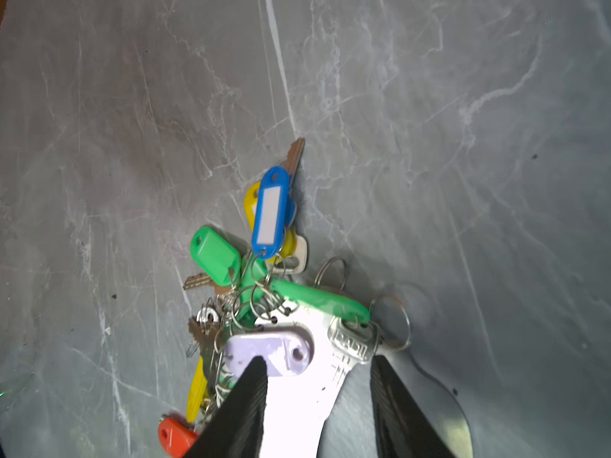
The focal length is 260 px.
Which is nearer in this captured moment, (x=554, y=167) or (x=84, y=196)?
(x=554, y=167)

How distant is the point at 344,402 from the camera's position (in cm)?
13.1

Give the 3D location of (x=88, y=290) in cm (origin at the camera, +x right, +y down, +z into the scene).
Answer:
(-18.8, 5.0, 23.4)

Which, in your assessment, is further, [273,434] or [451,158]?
[273,434]

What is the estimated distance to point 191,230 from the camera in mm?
182

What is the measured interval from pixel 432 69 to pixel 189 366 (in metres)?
0.218

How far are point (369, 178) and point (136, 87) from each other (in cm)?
21.1

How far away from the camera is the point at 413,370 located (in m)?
0.118

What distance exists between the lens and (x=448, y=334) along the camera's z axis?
0.112m

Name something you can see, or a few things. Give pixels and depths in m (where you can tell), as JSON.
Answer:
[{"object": "silver key", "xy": [353, 345], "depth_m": 0.120}, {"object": "lilac tag", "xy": [265, 352]}]

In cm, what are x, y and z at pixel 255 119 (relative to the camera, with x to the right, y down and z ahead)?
(-3.1, -6.5, 16.2)

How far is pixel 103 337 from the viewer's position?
0.221 meters

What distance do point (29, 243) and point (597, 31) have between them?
0.453 metres

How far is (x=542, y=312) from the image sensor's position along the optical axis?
0.098m

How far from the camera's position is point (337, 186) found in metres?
0.137

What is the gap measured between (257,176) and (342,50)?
83mm

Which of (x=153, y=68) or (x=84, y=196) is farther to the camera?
(x=84, y=196)

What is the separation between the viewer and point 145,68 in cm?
21.3
